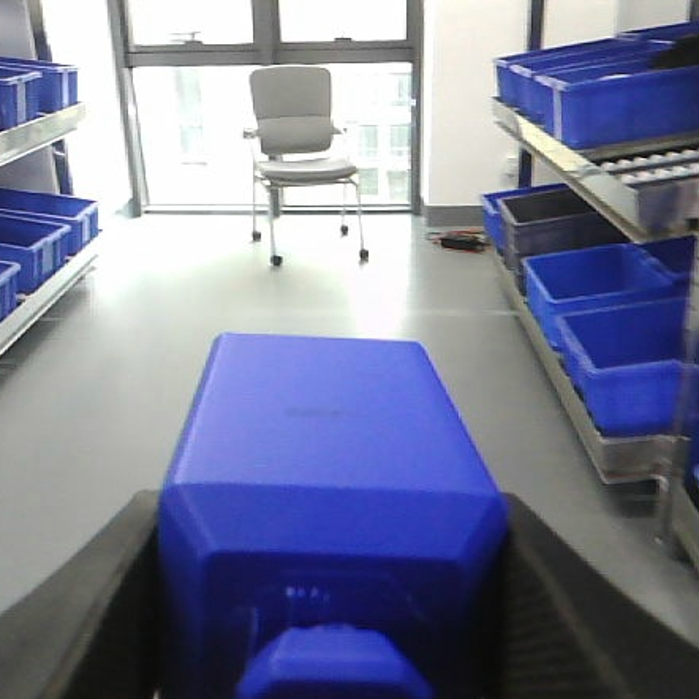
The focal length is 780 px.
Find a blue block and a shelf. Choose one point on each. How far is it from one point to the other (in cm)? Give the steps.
Blue block: at (331, 429), depth ≈ 11.6 cm
Shelf: at (628, 174), depth ≈ 170.8 cm
Difference in the image plane ≈ 76.8 cm
Depth difference = 170.8 - 11.6 = 159.2 cm
Distance = sqrt(difference in the image plane^2 + depth difference^2) = sqrt(76.8^2 + 159.2^2) = 176.8 cm
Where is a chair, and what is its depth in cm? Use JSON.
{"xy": [299, 119], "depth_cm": 407.4}
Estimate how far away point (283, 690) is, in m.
0.085
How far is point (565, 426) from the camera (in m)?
2.211
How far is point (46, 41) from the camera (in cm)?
331.8
